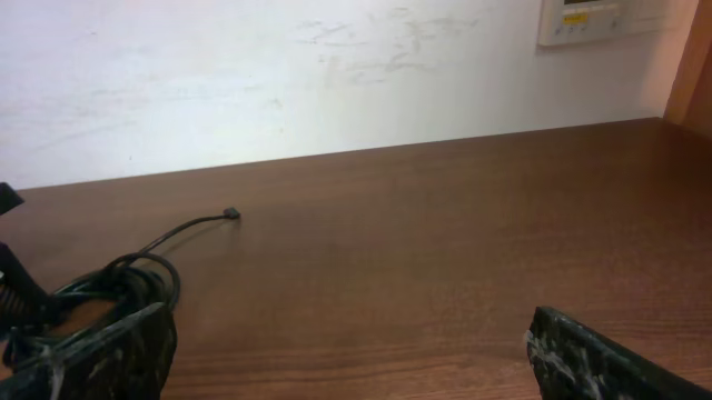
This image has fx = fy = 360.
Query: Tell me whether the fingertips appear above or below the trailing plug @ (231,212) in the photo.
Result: Below.
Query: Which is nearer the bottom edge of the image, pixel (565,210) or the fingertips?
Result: The fingertips.
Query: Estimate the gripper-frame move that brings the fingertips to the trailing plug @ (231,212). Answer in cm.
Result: Left: 16.0 cm, down: 14.1 cm and forward: 34.7 cm.
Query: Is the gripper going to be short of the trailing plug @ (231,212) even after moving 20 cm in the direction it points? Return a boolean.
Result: True
